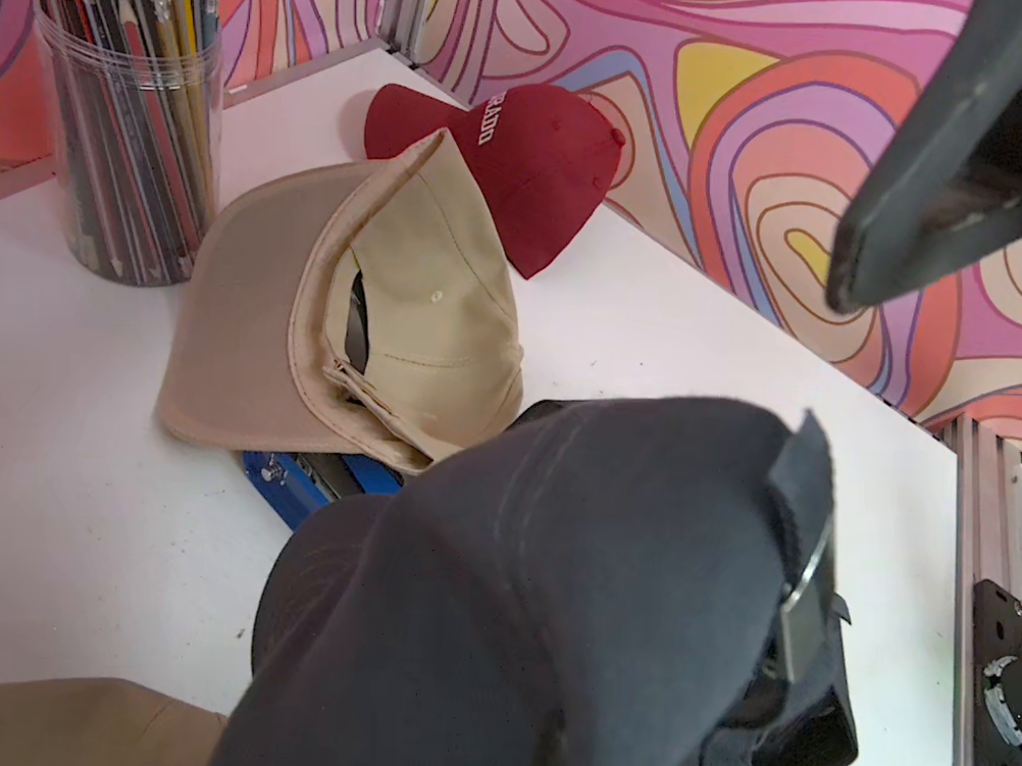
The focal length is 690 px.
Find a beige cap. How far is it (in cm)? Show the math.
Pixel: (393, 221)
Edge pixels: (164, 380), (509, 277)
Span in pixels = √((509 − 164)² + (380 − 277)²) = 360 px
Actual span ≈ 22.3 cm
Distance = focal length × actual span / span in pixels = 690 × 22.3 / 360 = 42.7 cm
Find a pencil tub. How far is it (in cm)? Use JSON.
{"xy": [134, 107], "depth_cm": 35.3}
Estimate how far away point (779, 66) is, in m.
0.630
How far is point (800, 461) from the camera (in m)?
0.101
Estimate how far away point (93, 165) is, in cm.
37.4
